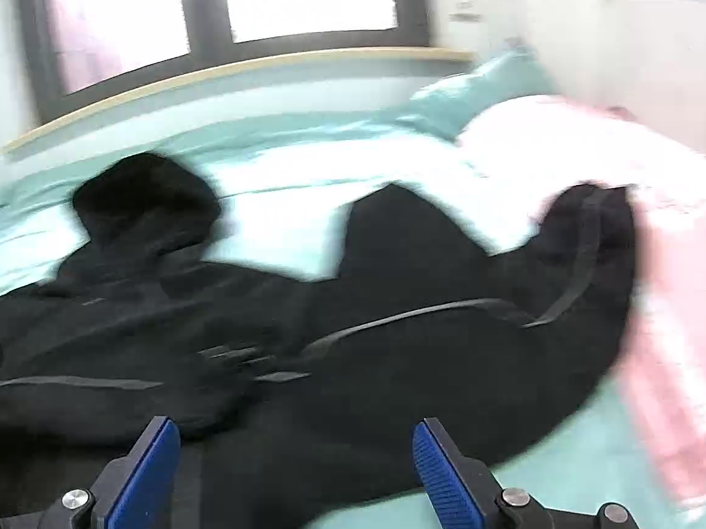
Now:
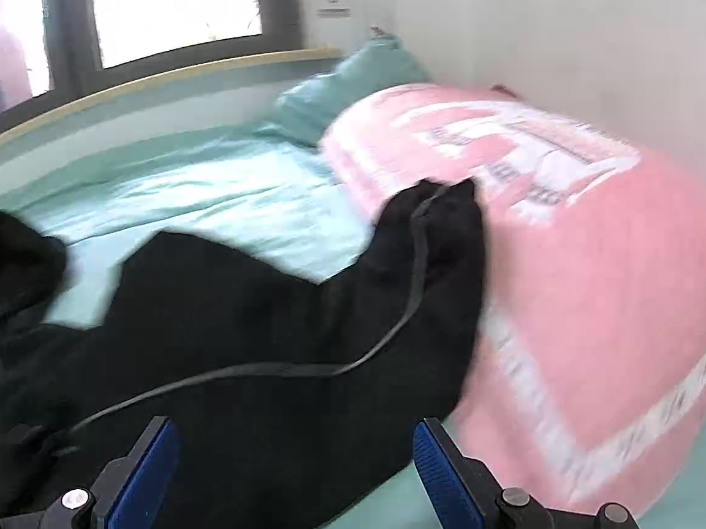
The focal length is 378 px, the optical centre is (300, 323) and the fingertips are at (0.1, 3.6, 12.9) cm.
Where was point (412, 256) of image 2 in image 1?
[583, 240]
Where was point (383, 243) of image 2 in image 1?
[554, 229]
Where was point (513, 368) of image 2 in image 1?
[660, 331]
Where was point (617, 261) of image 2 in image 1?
out of view
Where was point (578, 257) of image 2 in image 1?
[703, 256]
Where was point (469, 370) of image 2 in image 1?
[624, 333]
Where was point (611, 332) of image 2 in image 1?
out of view
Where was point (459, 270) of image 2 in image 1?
[625, 254]
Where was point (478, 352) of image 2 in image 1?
[631, 319]
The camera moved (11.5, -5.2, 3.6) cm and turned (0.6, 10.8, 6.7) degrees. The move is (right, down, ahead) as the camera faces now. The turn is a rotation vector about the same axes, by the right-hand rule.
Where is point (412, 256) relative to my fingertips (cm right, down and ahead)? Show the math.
In image 1: (583, 240)
Lens distortion: too large to triangulate
Estimated depth ≈ 30.7 cm
Right of the camera ≈ 9.4 cm
Down from the camera ≈ -5.7 cm
Offset = (right, down, depth) - fingertips = (9.4, -5.7, 30.7) - (0.1, 3.6, 12.9) = (9.3, -9.3, 17.8) cm
Between the fingers? no
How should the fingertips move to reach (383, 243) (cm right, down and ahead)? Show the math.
In image 1: (554, 229)
Lens distortion: too large to triangulate
Estimated depth ≈ 34.3 cm
Right of the camera ≈ 7.7 cm
Down from the camera ≈ -7.5 cm
Offset = (right, down, depth) - fingertips = (7.7, -7.5, 34.3) - (0.1, 3.6, 12.9) = (7.6, -11.1, 21.4) cm
Between the fingers? no
